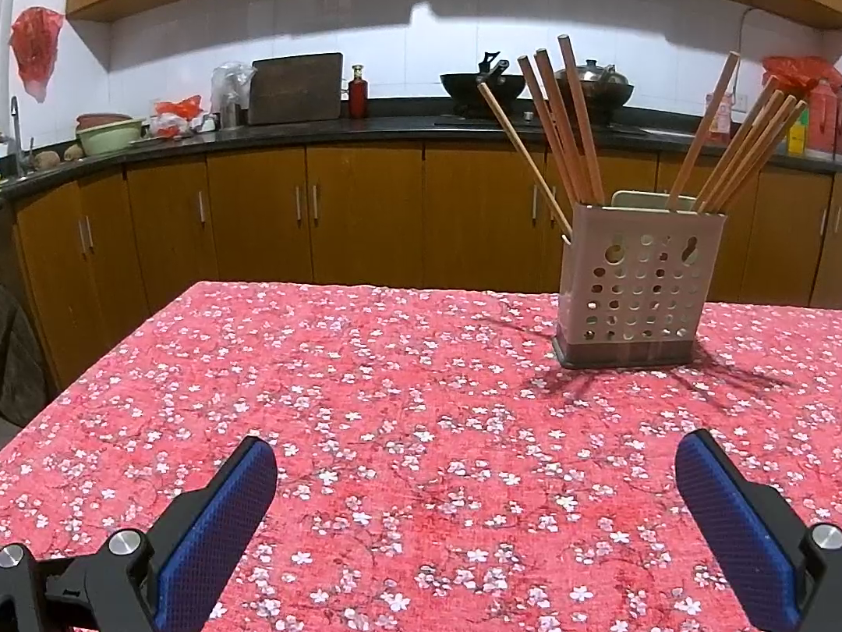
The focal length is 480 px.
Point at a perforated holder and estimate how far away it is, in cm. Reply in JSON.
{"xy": [635, 273], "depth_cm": 37.7}
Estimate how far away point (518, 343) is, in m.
0.45
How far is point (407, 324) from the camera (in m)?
0.47
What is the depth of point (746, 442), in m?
0.31
